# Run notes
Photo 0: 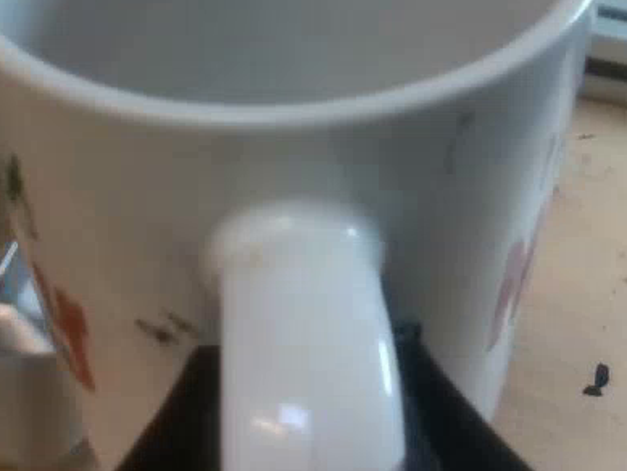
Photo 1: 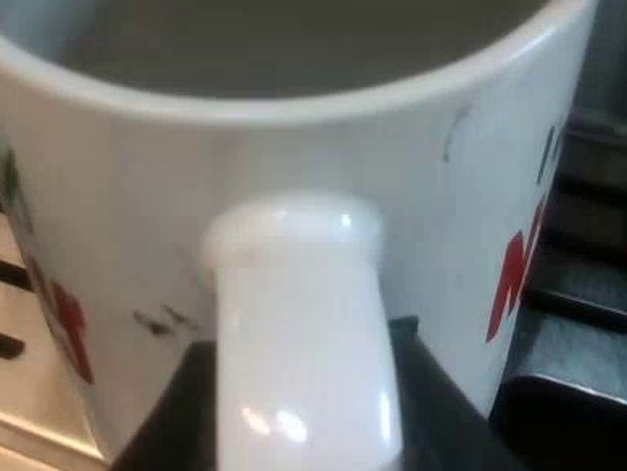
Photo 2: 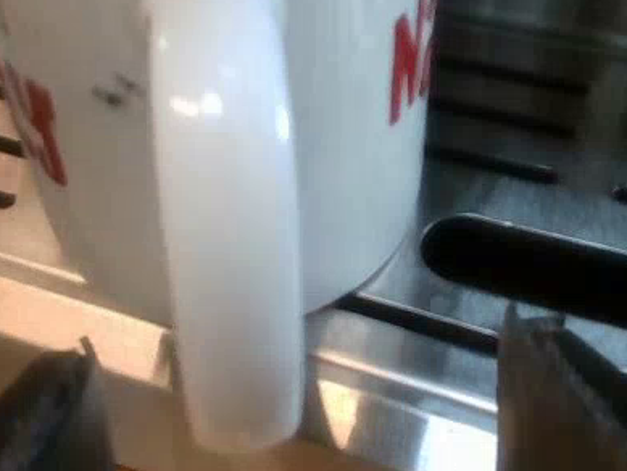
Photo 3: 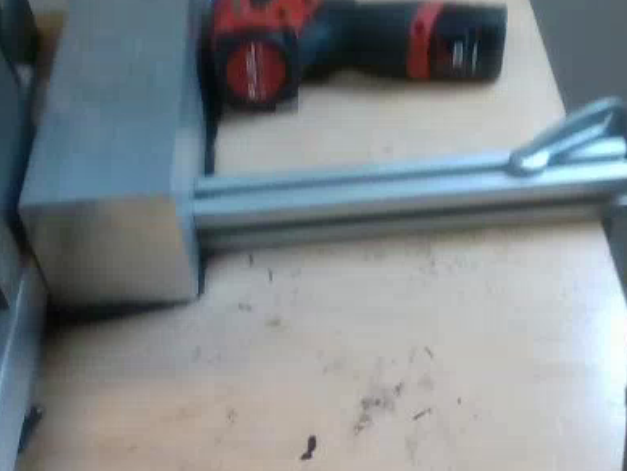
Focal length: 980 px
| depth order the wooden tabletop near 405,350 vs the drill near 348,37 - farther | The drill |
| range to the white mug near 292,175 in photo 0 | 0.101 metres |
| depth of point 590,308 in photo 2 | 0.210 metres |
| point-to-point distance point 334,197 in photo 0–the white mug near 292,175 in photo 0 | 0.006 metres |
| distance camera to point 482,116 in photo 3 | 0.615 metres |
